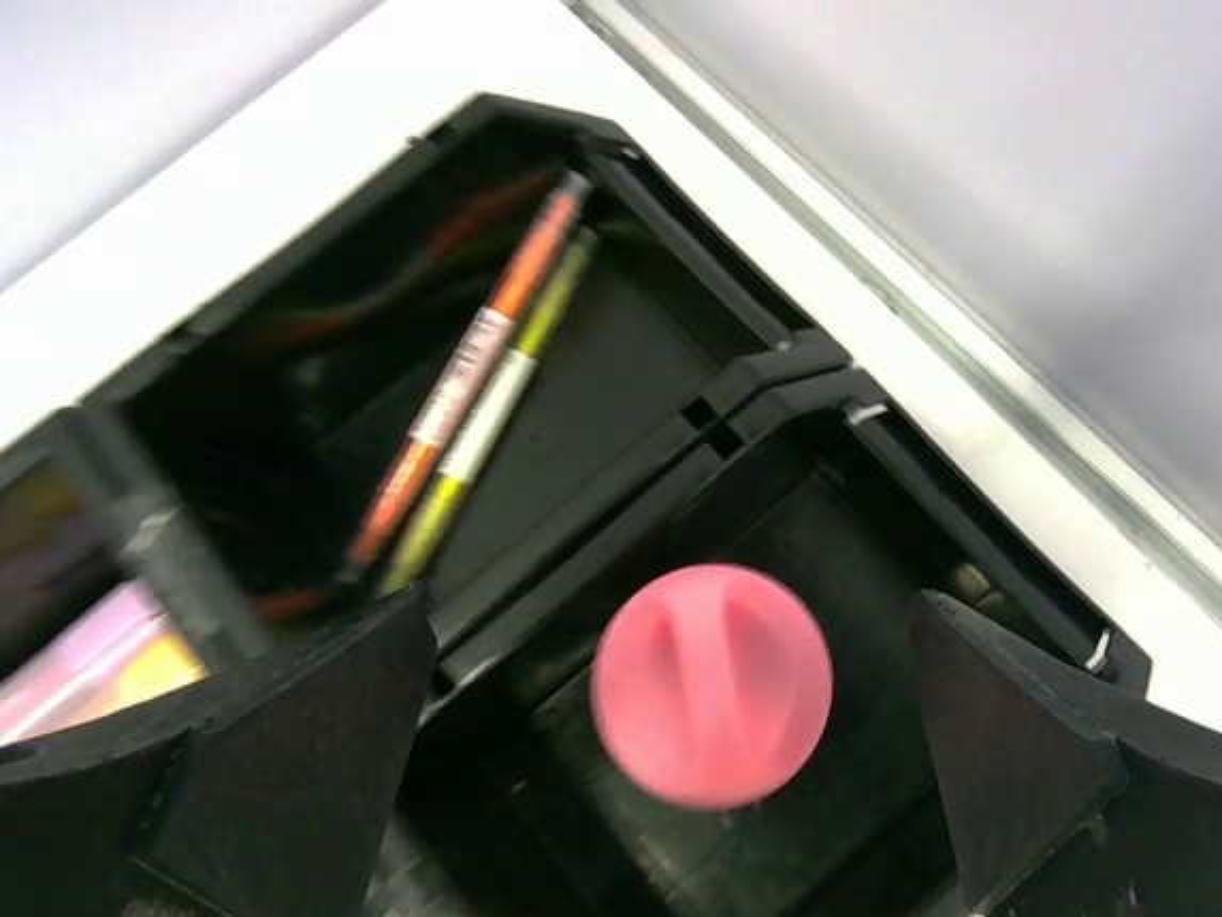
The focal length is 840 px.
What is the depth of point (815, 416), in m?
0.22
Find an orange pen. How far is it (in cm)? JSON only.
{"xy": [485, 340], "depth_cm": 27.9}
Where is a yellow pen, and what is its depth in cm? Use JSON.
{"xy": [485, 425], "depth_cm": 28.5}
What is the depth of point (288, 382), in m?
0.26
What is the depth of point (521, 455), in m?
0.29
